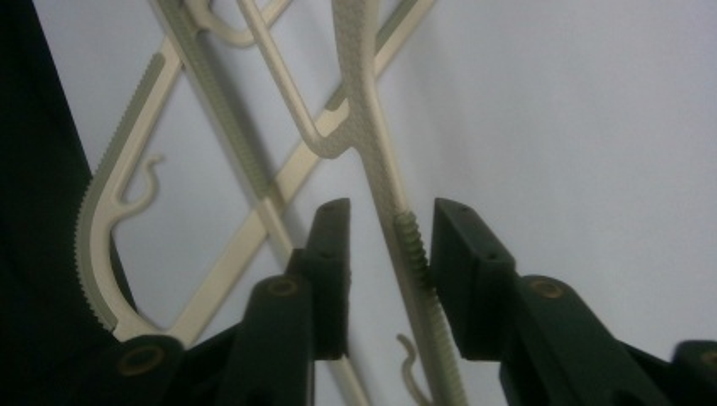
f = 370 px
Prompt: What distance separates point [24, 366] from the camera?
(a) 225 millimeters
(b) 150 millimeters
Response: b

Prompt: What's the range from the camera to point [366, 242]?
(a) 394 millimeters
(b) 581 millimeters
(c) 180 millimeters
(d) 266 millimeters
Response: c

Prompt: does point [38, 158] exceed 300 millimeters in distance from the camera
(a) Yes
(b) No
Response: b

Prompt: Does point [565, 36] appear closer to the camera than point [44, 362] in this picture?
(a) No
(b) Yes
Response: a

